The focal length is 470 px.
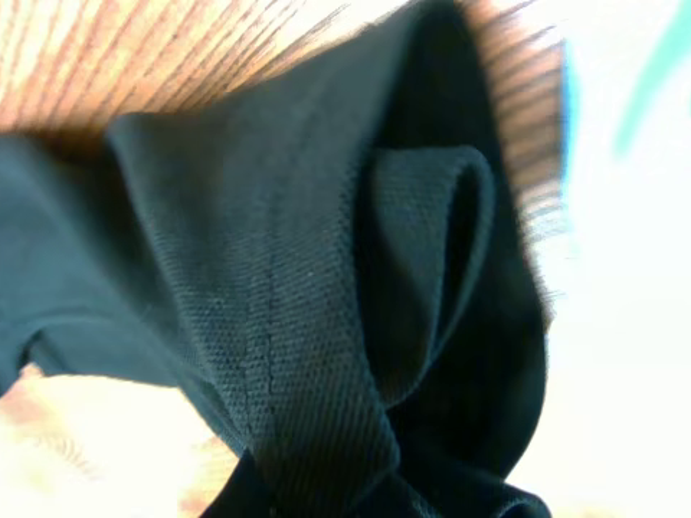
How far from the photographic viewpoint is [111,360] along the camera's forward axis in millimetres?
309

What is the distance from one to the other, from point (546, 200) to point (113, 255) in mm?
183

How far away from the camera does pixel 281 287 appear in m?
0.097

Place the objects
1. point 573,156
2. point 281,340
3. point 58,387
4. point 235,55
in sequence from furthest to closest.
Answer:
1. point 58,387
2. point 235,55
3. point 573,156
4. point 281,340

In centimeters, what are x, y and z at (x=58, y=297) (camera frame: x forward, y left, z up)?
(26.9, 17.4, -2.3)

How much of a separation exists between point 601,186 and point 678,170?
0.018 m

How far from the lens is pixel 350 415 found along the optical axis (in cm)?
8.2

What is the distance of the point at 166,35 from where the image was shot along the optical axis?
0.579 feet

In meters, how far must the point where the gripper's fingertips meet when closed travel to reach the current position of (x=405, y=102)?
0.095

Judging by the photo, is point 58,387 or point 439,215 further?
point 58,387

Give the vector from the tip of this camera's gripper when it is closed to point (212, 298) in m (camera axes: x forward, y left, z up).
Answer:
(0.008, 0.023, 0.026)

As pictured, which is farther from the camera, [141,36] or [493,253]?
[141,36]

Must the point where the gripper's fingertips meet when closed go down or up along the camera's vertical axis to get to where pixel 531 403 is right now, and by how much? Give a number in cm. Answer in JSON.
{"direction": "down", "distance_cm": 2.0}

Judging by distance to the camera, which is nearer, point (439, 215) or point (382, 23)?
point (439, 215)

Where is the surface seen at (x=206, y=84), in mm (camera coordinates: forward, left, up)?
(181, 55, 69)

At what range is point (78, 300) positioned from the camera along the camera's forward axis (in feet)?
0.853

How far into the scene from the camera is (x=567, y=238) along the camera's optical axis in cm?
15.5

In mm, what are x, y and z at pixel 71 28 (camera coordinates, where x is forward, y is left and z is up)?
(194, 120, 101)

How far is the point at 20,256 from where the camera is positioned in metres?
0.267

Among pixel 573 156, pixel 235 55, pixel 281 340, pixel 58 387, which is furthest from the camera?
pixel 58 387

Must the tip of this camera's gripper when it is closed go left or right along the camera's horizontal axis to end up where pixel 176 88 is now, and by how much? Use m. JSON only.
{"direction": "left", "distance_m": 0.063}

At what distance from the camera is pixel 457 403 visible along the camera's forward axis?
0.177 meters

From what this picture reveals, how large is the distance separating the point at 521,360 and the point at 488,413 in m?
0.024

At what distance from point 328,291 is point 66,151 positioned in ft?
0.722

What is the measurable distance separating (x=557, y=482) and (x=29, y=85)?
320 millimetres

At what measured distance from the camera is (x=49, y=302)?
276mm
